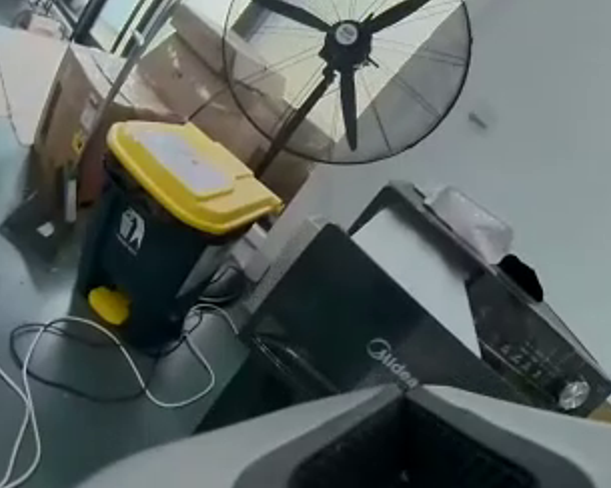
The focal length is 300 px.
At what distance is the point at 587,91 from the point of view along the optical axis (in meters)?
0.78

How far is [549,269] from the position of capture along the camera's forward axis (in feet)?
3.23

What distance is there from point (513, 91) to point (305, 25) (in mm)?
822

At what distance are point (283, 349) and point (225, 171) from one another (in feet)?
2.35

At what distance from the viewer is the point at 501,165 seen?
1.00 meters

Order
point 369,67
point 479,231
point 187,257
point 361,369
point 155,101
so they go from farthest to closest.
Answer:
point 155,101
point 369,67
point 187,257
point 479,231
point 361,369

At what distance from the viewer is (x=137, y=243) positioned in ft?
2.52

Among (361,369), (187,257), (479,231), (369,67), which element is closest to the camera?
(361,369)

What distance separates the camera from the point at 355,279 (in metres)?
0.20

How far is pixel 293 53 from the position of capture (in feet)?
3.36

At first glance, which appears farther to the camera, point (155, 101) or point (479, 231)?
point (155, 101)

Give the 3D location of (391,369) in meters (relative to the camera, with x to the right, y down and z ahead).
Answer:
(0.058, 0.091, 0.202)

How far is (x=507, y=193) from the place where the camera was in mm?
1007

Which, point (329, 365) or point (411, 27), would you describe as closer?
point (329, 365)

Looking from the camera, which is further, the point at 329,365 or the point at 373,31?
the point at 373,31

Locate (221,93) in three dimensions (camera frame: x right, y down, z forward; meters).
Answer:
(-0.373, -0.617, 1.231)

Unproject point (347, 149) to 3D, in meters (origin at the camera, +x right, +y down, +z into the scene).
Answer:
(0.128, -0.315, 0.973)

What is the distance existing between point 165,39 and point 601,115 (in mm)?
1954

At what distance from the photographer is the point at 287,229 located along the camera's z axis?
1.38 metres

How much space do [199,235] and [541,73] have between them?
52.34 inches

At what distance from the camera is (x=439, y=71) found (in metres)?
0.83

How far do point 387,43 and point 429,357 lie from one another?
1.01m

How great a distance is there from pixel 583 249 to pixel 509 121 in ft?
2.12
